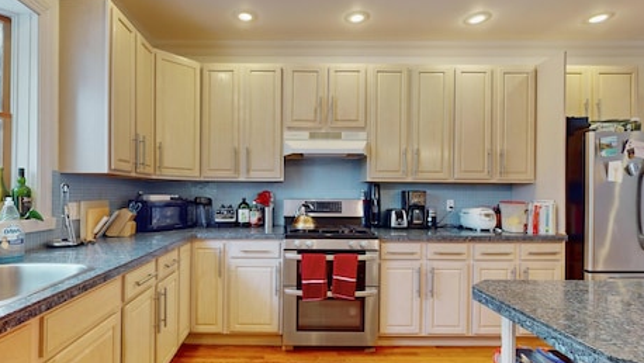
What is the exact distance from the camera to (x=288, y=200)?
3.30 metres

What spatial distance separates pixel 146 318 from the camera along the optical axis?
180 cm

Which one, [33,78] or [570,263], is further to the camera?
[570,263]

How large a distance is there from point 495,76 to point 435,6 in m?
0.84

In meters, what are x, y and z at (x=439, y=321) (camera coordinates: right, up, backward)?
(0.89, -1.08, -2.87)

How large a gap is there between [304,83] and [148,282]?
2.03 meters

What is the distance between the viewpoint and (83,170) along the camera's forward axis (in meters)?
2.03

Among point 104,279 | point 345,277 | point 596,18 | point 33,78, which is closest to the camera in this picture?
point 104,279

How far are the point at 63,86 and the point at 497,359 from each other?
8.34ft

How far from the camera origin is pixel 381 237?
111 inches

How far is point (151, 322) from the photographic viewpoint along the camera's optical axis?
1.86m

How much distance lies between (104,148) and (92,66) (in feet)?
1.61

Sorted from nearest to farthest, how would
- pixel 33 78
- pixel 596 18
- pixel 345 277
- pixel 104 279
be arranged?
1. pixel 104 279
2. pixel 33 78
3. pixel 345 277
4. pixel 596 18

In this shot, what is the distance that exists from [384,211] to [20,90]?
2.83 metres

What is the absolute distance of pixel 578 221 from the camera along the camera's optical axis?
9.52 feet

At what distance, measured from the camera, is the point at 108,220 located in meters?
2.33

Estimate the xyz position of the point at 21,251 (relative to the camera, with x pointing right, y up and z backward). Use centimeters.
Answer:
(-140, -32, -153)

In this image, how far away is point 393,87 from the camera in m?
3.18

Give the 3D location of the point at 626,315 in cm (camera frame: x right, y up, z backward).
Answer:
(73, -33, -96)

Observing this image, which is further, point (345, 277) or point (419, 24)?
point (419, 24)

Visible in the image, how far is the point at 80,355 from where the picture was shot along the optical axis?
1.21m

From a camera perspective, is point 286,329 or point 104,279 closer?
point 104,279

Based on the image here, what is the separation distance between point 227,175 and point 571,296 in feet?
8.15
